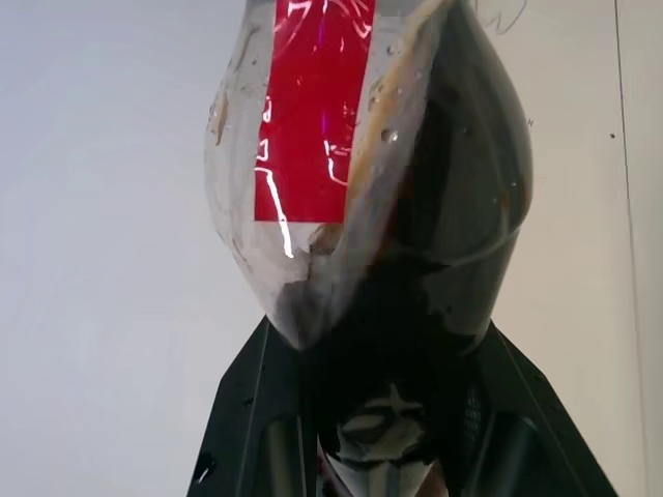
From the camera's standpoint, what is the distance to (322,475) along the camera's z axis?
0.073 meters

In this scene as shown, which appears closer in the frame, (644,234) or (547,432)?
(547,432)

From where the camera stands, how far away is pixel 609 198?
25.8 centimetres

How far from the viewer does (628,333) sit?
0.235 m

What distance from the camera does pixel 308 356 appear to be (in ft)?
0.219

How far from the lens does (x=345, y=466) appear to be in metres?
0.073

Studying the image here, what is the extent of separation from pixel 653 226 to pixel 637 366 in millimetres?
80

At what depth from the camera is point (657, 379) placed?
0.703 feet

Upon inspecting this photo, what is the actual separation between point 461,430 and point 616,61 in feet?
0.988

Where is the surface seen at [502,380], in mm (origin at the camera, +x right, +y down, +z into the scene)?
(28, 21, 66)

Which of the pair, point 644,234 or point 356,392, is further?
point 644,234

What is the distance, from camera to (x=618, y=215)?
25.4 cm

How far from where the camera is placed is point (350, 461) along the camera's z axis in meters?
0.072

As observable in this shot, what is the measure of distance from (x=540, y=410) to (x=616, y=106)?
0.912 feet

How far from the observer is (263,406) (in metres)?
0.062

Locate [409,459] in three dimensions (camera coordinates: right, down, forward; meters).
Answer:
(0.014, 0.038, 0.073)

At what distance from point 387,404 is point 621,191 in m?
0.266

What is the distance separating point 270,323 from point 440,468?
0.044 metres

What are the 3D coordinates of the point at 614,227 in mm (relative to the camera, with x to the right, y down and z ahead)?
(178, -14, 254)

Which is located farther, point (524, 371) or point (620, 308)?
point (620, 308)
